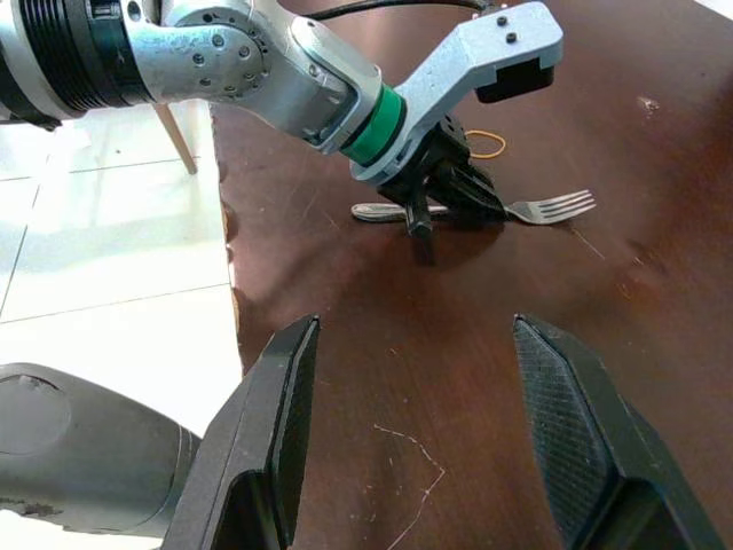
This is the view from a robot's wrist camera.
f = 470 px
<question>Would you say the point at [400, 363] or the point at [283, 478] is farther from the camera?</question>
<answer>the point at [400, 363]</answer>
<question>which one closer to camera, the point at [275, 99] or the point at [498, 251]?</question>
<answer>the point at [275, 99]</answer>
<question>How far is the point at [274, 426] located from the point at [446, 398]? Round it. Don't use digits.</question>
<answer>eighteen centimetres</answer>
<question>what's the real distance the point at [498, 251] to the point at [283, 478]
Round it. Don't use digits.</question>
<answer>twenty-six centimetres</answer>
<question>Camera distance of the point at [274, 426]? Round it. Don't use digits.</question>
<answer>seven centimetres</answer>
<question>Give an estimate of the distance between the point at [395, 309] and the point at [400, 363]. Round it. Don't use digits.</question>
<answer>four centimetres</answer>
